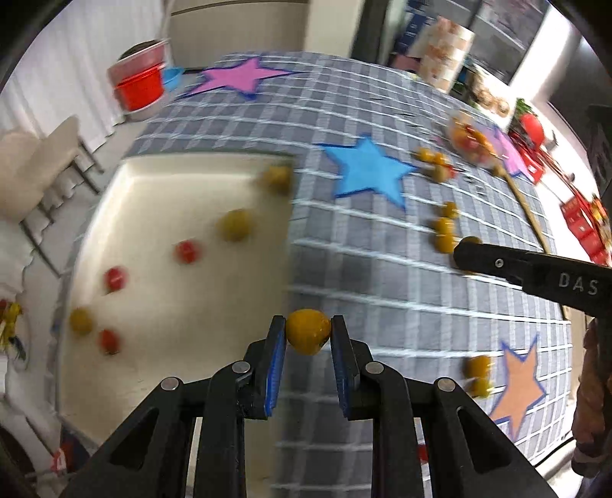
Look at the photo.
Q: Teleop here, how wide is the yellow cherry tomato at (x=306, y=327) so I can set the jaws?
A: 2.3 centimetres.
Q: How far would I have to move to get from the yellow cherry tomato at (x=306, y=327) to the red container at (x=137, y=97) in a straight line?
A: 165.8 centimetres.
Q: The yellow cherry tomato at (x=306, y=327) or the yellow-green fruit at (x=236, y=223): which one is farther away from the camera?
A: The yellow-green fruit.
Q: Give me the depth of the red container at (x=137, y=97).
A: 88.5 centimetres.
